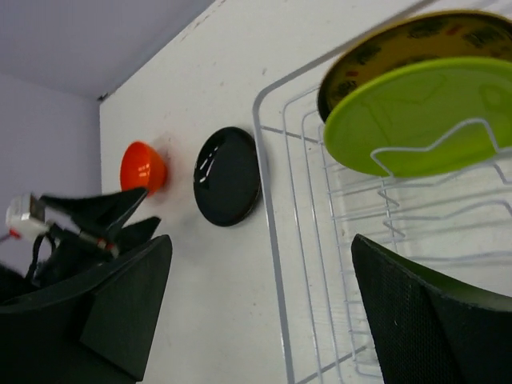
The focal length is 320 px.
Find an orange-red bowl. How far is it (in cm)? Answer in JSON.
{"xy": [142, 167], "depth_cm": 61.0}
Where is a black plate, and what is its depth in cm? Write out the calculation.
Pixel: (226, 171)
Opposite edges: (227, 127), (227, 226)
Apparent span = 226 - 127 = 99 px
Real span ≈ 14.8 cm
Distance from the camera = focal length × real span / apparent span = 320 × 14.8 / 99 = 47.8 cm
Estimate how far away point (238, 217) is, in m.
0.445
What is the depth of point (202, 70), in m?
0.554
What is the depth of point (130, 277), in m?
0.103
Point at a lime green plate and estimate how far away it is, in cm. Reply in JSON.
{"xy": [408, 107], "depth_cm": 21.7}
